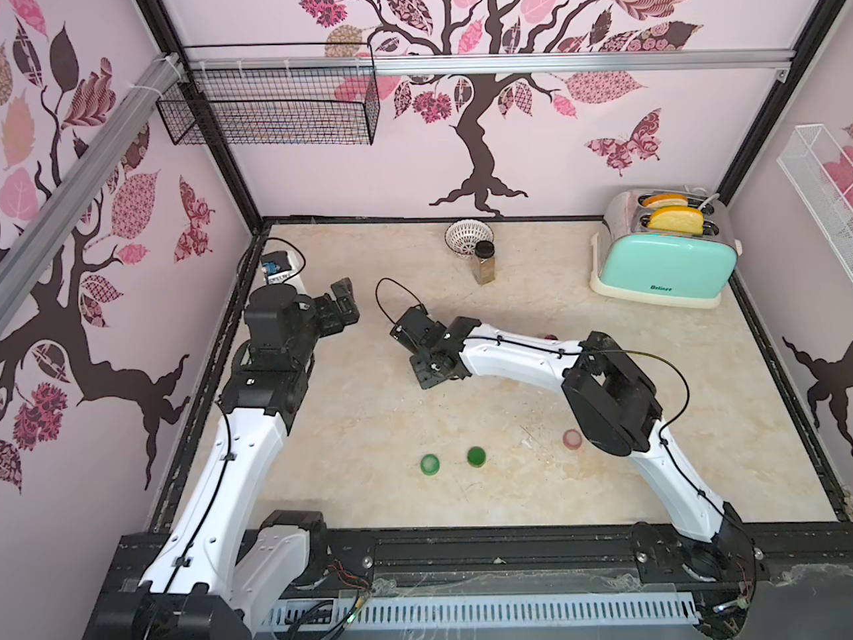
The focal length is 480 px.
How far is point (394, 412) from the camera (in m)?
0.913
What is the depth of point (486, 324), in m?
0.703
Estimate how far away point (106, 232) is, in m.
0.762
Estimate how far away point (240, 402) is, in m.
0.537
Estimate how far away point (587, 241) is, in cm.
117.1
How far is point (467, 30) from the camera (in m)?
0.915
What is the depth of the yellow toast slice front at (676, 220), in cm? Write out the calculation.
Physical size ~ 10.7 cm
Endpoints: (647, 220), (704, 220)
Size in the image = 704 - 647 = 57 px
Distance from the camera = focal length * physical size / size in the image = 480 * 10.7 / 57 = 90.1 cm
